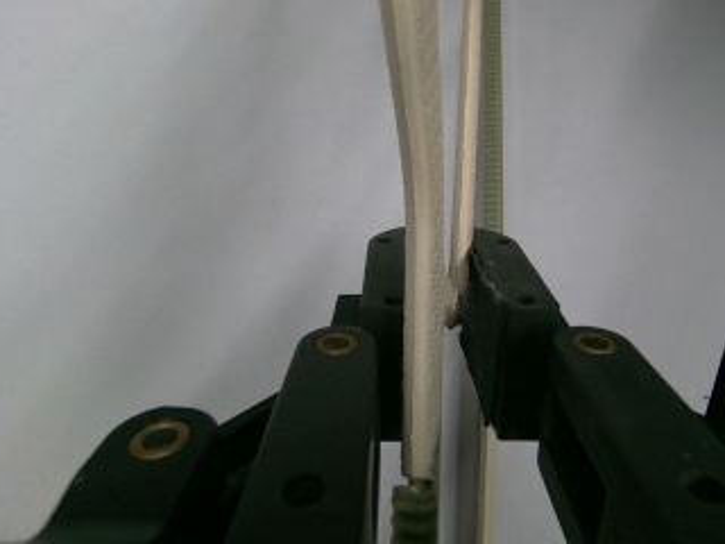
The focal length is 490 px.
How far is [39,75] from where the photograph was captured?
0.15 meters

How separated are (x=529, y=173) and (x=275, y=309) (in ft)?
0.32

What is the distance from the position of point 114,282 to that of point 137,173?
0.03 metres

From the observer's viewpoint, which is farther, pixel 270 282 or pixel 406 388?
pixel 270 282

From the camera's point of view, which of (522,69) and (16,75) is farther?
(522,69)

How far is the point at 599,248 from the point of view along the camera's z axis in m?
0.16

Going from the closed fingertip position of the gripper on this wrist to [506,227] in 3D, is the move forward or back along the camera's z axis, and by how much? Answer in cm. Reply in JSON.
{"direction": "forward", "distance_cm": 5.4}

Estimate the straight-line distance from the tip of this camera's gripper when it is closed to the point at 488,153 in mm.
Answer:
76

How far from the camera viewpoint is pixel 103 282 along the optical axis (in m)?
0.14

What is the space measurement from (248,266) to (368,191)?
1.73 inches

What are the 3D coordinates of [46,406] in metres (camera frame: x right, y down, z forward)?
(-0.079, 0.034, 0.131)

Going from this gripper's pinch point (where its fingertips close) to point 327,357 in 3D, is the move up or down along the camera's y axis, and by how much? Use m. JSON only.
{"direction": "down", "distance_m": 0.017}

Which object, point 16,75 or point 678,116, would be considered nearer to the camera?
point 16,75

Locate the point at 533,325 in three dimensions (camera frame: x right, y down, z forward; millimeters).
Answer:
(28, 9, 78)

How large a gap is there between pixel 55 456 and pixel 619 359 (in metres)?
0.13

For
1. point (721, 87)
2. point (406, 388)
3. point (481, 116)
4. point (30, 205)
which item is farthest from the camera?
point (721, 87)

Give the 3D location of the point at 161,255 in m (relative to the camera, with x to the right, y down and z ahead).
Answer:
(-0.056, -0.005, 0.144)

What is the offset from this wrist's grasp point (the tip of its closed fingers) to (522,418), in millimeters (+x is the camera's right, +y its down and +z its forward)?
(12, 29, -26)

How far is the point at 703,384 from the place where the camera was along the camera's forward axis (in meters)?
0.15

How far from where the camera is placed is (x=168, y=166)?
0.15m

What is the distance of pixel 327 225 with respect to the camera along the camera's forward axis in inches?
6.03

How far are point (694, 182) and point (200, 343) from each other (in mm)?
184

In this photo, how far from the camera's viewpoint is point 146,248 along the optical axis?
5.69 inches

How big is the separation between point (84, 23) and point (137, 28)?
0.01 meters

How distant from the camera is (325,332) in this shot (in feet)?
0.26

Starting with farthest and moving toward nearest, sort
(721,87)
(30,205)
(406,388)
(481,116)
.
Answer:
1. (721,87)
2. (481,116)
3. (30,205)
4. (406,388)

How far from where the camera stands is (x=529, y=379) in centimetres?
8.0
